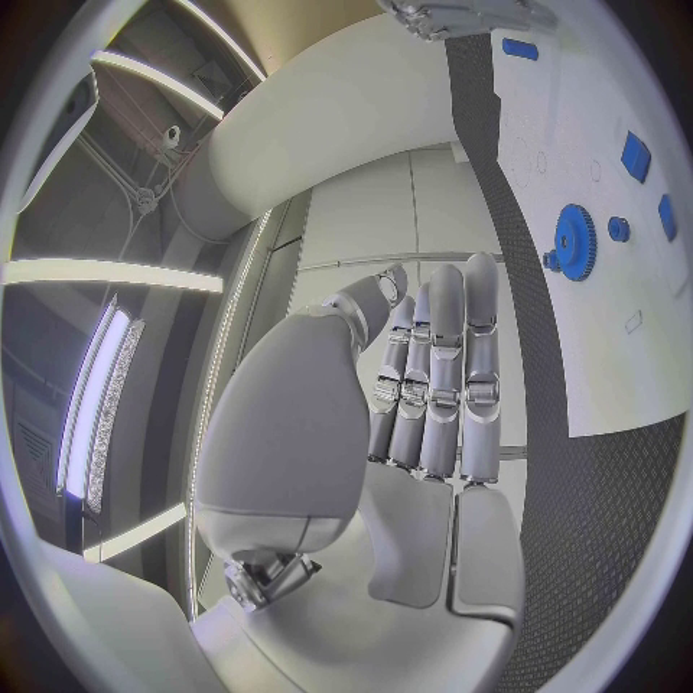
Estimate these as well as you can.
Q1. How much distance separates the camera from the spot at column 181, row 306?
(1) 49.1 in
(2) 207.5 in
(3) 100.9 in
A1. (1)

Q2. how far apart the spot at column 524, row 337 and the spot at column 501, row 305
(1) 27.1 in
(2) 6.2 in
(3) 3.0 in
(4) 13.0 in
A2. (1)

Q3. Which sits further from the lens, the spot at column 477, row 247 or the spot at column 191, row 220?
(1) the spot at column 191, row 220
(2) the spot at column 477, row 247
A3. (1)

Q4. how about the spot at column 438, row 165, is it farther than 70 in from the camera
(1) No
(2) Yes
A4. (1)

Q5. Need the camera-distance difference: the spot at column 501, row 305 minus the spot at column 524, row 337.
(1) 9.5 in
(2) 20.3 in
A5. (2)

Q6. How far from the spot at column 438, row 165 is the spot at column 477, row 247?
(1) 40.8 in
(2) 26.5 in
A6. (2)

Q7. What is the depth value of the spot at column 495, row 256?
(1) 16.4 in
(2) 32.5 in
(3) 64.5 in
(4) 8.3 in
A7. (2)

